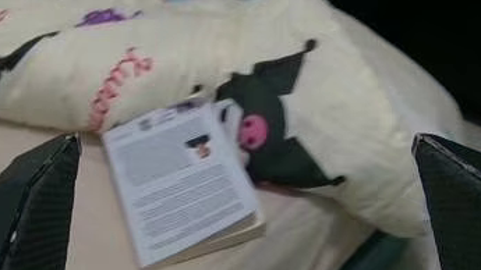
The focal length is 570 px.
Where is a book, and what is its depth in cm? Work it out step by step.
Location: (186, 189)
Endpoints: (120, 200), (241, 163)
Span in pixels = sqrt((241 - 120)^2 + (200 - 163)^2) = 127 px
Physical span ≈ 15.5 cm
Depth = focal length * physical span / span in pixels = 570 * 15.5 / 127 = 69.6 cm
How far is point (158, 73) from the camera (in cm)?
77.5
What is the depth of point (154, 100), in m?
0.773
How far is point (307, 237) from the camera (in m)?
0.718
